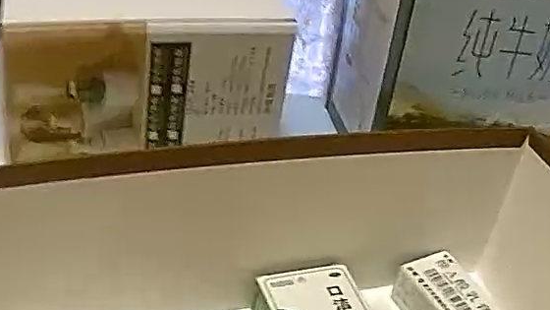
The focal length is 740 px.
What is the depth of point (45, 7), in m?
0.424
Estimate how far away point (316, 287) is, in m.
0.405
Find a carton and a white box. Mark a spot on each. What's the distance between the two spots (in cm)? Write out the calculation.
Carton: at (479, 10), depth ≈ 42.7 cm
White box: at (125, 46), depth ≈ 42.2 cm
Gap across the image ≈ 22.9 cm
Depth gap = 42.7 − 42.2 = 0.5 cm
Straight-line distance = √(gap across the image² + depth gap²) = √(22.9² + 0.5²) = 22.9 cm
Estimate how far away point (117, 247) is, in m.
0.375
